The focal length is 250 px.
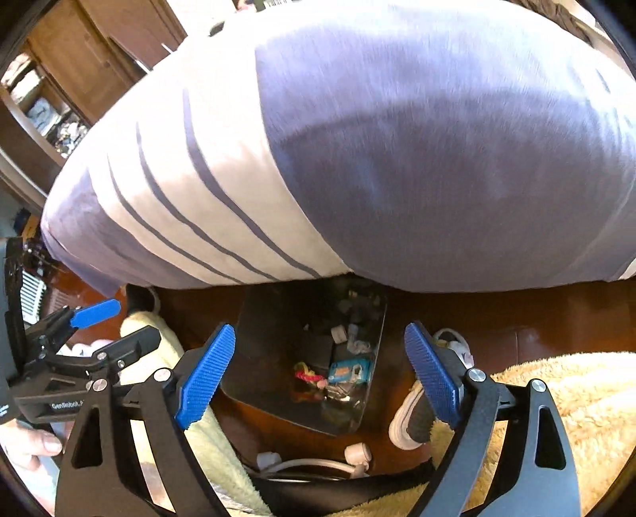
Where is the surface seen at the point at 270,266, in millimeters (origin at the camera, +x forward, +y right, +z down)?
(250, -49, 5)

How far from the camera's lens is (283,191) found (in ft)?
0.432

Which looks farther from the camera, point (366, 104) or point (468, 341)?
point (468, 341)

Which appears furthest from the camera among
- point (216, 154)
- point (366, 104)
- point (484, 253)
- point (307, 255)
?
point (307, 255)

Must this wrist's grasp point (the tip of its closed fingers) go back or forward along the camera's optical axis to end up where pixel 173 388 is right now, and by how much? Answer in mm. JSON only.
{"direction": "back", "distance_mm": 66}

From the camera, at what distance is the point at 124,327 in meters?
0.485

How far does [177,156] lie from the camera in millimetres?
122

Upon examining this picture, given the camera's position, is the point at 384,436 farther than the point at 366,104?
Yes

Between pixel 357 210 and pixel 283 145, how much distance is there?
0.178ft

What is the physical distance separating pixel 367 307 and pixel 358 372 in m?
0.132

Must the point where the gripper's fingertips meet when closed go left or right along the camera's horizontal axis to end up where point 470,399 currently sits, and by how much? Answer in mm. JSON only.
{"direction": "right", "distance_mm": 47}

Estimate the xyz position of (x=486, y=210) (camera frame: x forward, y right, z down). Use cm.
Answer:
(11.0, 9.3, -2.9)

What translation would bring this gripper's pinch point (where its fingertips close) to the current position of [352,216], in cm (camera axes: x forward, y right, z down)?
(1.2, 1.9, -6.3)

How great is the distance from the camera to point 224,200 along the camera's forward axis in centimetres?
14.5

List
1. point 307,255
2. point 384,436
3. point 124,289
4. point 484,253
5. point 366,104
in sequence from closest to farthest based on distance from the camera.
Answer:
point 366,104
point 484,253
point 307,255
point 384,436
point 124,289

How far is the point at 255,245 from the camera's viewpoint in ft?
0.659

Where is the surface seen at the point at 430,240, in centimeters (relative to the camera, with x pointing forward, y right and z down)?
(14.9, 7.4, -1.4)

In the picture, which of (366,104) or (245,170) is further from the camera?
(245,170)

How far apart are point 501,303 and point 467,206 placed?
17.60 inches

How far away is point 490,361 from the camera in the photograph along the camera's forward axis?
0.374m

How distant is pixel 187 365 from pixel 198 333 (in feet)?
1.989

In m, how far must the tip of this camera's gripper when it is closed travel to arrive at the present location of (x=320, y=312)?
0.384

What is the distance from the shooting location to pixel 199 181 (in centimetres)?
13.3

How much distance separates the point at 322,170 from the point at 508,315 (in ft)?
1.695

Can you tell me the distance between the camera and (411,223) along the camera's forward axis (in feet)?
0.444

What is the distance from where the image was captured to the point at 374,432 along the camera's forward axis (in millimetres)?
381

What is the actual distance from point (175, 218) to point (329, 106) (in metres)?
0.146
